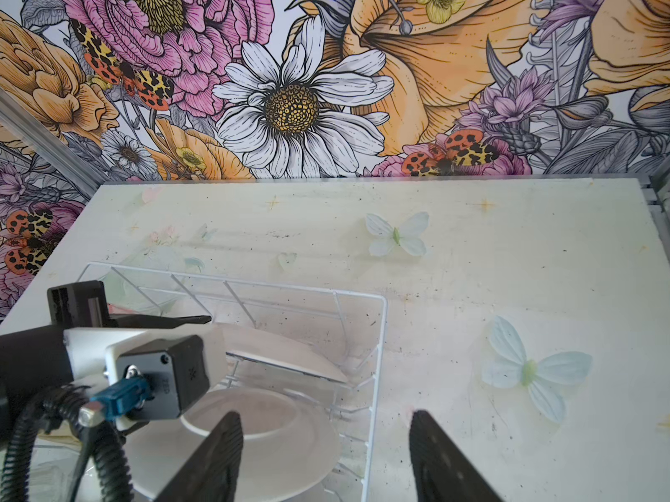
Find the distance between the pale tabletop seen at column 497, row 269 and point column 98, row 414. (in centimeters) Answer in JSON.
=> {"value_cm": 43.7}
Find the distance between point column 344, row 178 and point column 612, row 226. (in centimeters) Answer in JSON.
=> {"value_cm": 41.6}
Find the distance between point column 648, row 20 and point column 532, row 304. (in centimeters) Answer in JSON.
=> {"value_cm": 30.4}
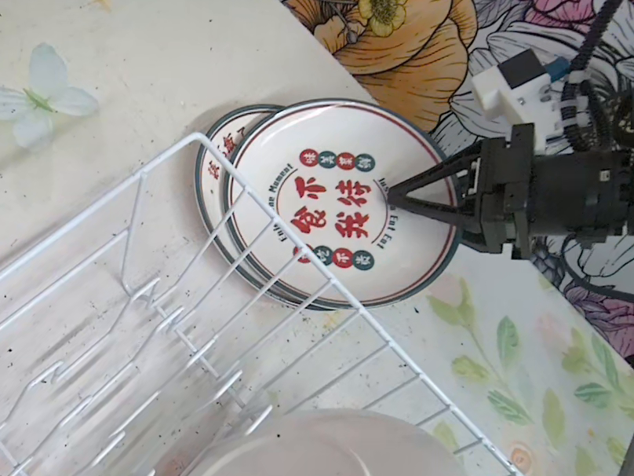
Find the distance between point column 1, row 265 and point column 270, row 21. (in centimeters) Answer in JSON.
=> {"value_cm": 41.5}
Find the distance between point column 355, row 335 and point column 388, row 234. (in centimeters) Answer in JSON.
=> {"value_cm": 9.2}
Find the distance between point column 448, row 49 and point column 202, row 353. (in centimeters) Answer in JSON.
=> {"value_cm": 44.4}
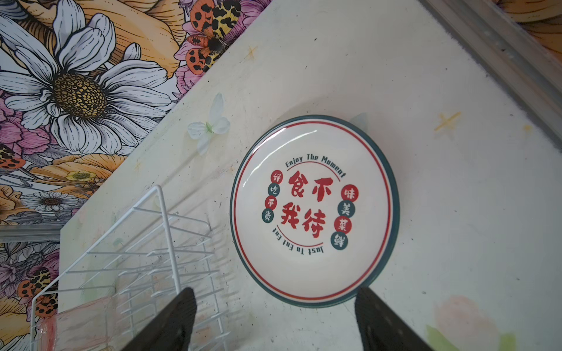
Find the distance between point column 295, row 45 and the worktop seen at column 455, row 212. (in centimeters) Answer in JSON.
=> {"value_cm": 28.8}
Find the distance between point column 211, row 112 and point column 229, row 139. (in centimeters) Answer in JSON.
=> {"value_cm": 7.9}
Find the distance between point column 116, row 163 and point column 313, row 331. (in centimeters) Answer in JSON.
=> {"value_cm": 64.9}
